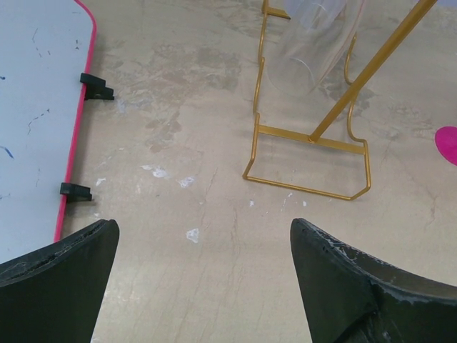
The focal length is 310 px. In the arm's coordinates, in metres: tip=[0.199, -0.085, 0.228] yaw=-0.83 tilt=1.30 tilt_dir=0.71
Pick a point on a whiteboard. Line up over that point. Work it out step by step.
Whiteboard: pixel (3, 53)
Going straight down, the gripper lands at: (187, 285)
Offset right in the picture: about -0.205 m
Offset up in the picture: about 0.208 m
Picture right, in the arm's axes = (cos(yaw), sin(yaw)) = (cos(-0.83), sin(-0.83)) = (0.675, -0.738)
Picture up, in the arm's axes = (-sin(yaw), cos(yaw)) = (0.738, 0.675)
Move = offset right * picture right + offset up * picture up = -0.205 * (0.675, -0.738) + 0.208 * (0.738, 0.675) = (0.015, 0.292) m
New position = tip + move = (0.199, -0.085) + (0.015, 0.292) = (0.214, 0.207) m
Distance to move = sqrt(0.015^2 + 0.292^2) = 0.292 m
Lined up already (within 0.02 m)? 0.292 >= 0.02, so no
